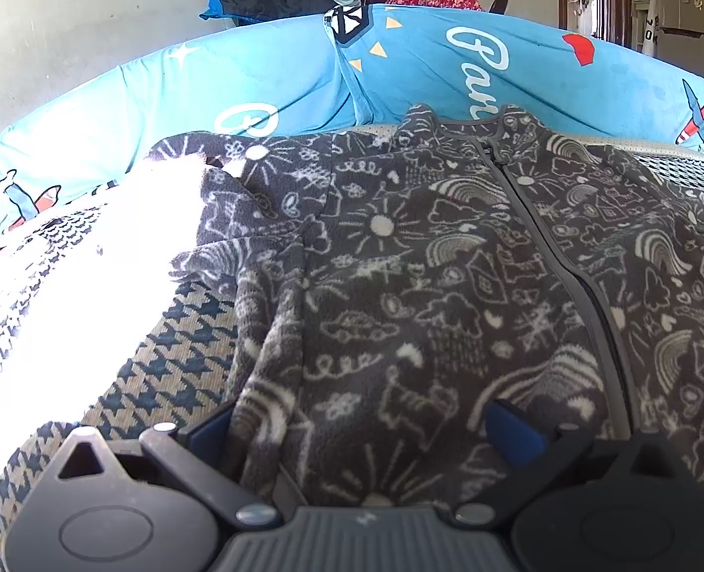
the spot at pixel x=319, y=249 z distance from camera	225 mm
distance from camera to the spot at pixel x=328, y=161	274 mm
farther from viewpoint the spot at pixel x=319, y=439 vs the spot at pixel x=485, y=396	The spot at pixel x=485, y=396
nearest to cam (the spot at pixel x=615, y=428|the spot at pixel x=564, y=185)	The spot at pixel x=615, y=428
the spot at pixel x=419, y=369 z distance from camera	141 mm
